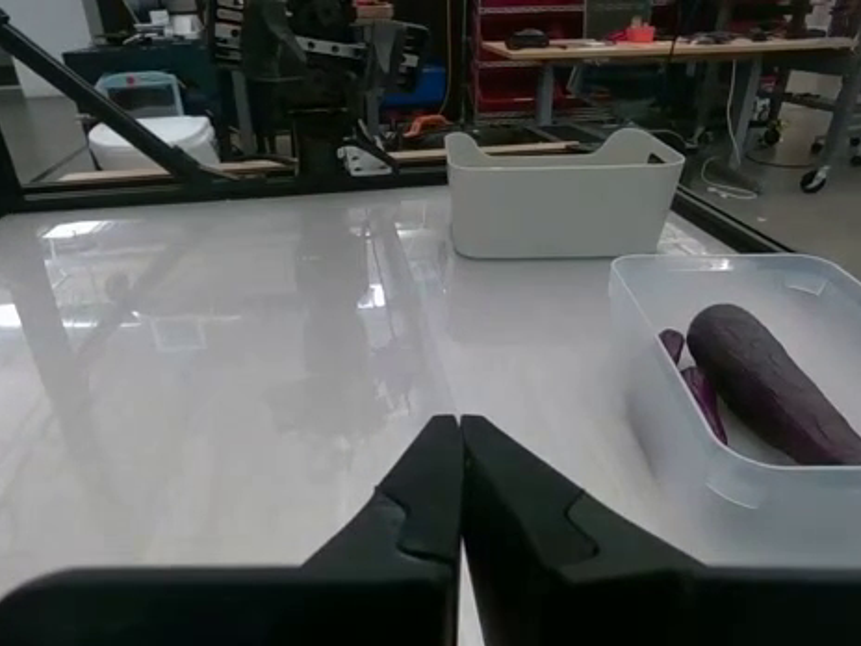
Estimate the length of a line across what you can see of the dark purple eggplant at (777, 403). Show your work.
Physical size: about 3.5 cm
Opposite edges: (751, 428), (805, 378)
Size in the image = sqrt((805 - 751)^2 + (428 - 378)^2) = 74 px
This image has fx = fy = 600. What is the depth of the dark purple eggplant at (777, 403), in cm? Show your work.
Distance from the camera = focal length * physical size / size in the image = 600 * 3.5 / 74 = 28.4 cm
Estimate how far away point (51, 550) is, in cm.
26.2
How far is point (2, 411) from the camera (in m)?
0.351
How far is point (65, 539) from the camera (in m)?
0.267
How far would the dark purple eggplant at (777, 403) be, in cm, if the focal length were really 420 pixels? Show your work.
Distance from the camera = focal length * physical size / size in the image = 420 * 3.5 / 74 = 19.9 cm
